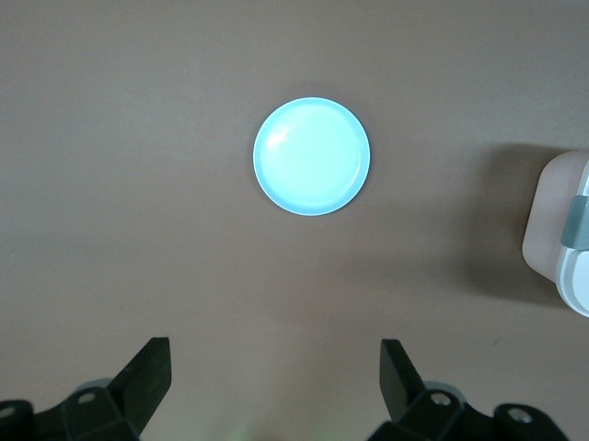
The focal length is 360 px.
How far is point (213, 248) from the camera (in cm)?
62.1
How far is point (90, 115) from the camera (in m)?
0.594
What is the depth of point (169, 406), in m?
0.679
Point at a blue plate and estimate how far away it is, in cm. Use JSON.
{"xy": [310, 156], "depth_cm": 57.8}
